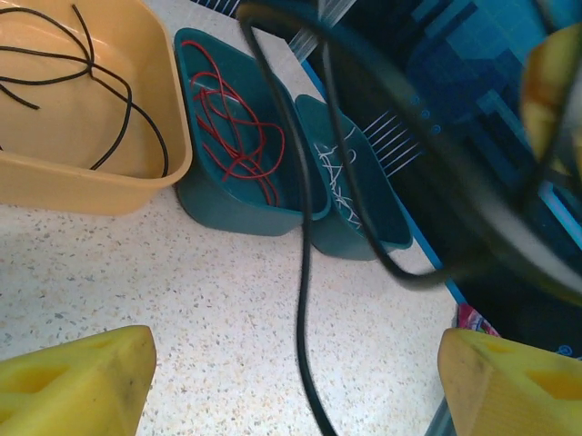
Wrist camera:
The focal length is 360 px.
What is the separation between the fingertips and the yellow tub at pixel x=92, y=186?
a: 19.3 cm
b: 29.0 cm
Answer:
a
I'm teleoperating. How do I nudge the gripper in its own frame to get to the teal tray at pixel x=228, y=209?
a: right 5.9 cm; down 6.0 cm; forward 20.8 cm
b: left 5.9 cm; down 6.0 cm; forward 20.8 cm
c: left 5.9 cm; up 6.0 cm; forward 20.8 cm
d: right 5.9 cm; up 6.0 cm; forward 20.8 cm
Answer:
b
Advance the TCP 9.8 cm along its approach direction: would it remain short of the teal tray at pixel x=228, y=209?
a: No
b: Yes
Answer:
b
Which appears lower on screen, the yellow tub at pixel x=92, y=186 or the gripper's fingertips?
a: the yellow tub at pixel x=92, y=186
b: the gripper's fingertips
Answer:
b
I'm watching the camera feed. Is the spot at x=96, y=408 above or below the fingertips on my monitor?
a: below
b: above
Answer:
a
